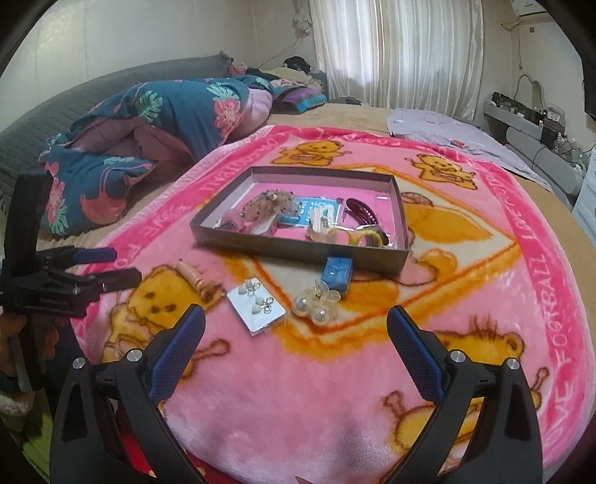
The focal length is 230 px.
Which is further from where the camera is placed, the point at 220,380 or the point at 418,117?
the point at 418,117

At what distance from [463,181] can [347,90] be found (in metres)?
2.469

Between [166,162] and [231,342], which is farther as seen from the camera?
[166,162]

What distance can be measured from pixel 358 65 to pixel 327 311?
2.854m

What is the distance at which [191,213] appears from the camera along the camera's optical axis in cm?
42.3

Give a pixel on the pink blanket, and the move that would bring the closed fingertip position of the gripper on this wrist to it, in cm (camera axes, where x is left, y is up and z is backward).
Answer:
(484, 298), offset (-24.1, -3.2, -8.3)

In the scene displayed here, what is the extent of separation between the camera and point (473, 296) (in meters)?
0.217

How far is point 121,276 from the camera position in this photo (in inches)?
5.66

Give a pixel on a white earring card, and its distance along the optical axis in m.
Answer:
(257,306), 0.222 m

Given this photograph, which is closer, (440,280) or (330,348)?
(330,348)

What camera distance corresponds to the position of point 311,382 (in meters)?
0.173

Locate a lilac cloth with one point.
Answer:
(466, 138)

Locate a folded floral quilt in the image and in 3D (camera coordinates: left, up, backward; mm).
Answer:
[149,123], at (398, 330, -462)

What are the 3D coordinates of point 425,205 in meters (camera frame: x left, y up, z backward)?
(-0.245, 0.073, -0.377)

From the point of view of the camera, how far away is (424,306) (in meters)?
0.223

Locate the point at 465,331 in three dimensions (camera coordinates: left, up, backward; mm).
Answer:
(-185, -95, -184)

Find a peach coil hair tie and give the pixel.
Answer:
(194,282)

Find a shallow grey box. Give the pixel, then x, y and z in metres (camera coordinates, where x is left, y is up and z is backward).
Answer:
[298,252], at (-0.004, -0.010, -0.282)

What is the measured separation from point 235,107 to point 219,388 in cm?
74.9

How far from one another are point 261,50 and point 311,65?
68.0 cm

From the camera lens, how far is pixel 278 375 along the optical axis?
17.9 cm

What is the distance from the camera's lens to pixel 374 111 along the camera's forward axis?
1.233m

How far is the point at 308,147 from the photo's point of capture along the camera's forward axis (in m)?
0.649
